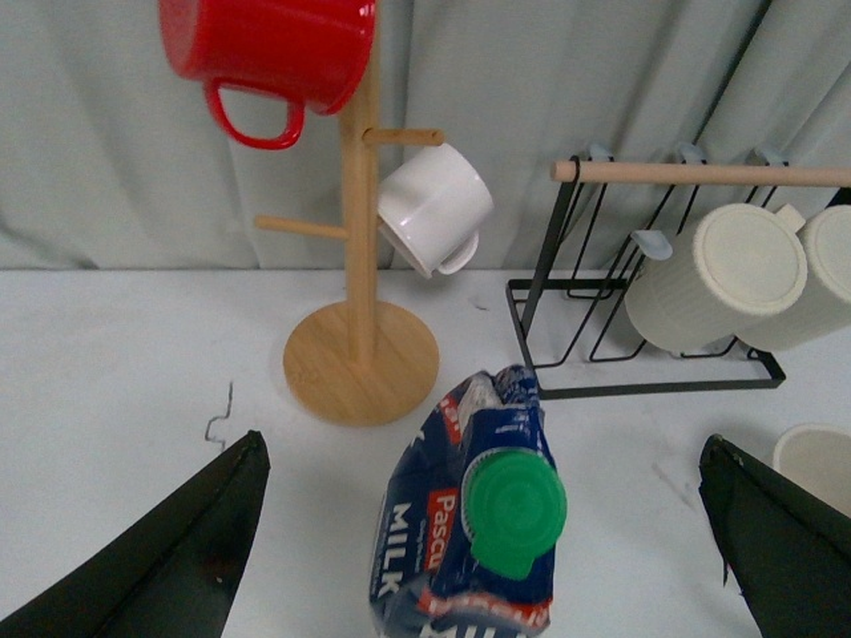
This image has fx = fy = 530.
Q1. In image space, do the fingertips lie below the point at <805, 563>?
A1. No.

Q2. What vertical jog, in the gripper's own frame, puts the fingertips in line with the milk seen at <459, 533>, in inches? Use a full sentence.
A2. In the gripper frame, the vertical correction needed to align with the milk seen at <459, 533> is 2.5 in down.

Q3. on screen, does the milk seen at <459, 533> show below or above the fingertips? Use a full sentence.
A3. The milk seen at <459, 533> appears below the fingertips in the photo.

